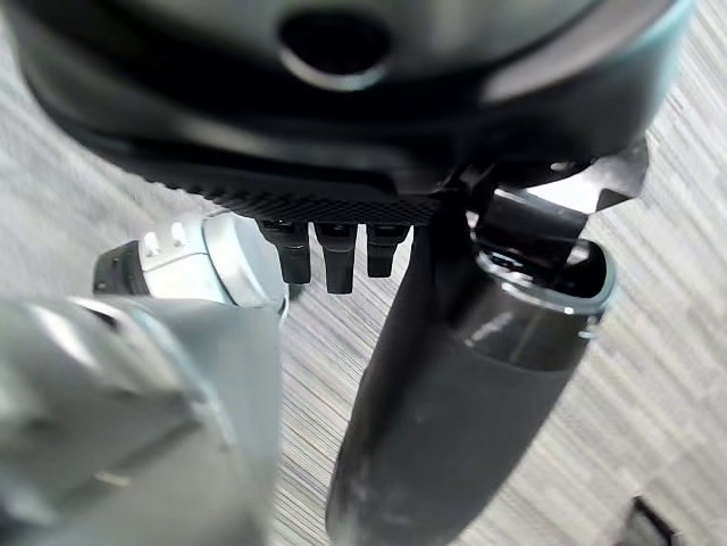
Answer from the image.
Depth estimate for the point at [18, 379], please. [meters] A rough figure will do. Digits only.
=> 0.12
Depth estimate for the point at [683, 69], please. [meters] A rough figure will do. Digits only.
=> 0.68
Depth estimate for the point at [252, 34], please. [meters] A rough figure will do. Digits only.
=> 0.04
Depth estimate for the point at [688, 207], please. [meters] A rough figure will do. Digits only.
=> 0.70
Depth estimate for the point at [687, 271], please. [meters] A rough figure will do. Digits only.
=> 0.71
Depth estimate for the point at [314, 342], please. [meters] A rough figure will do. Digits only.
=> 0.58
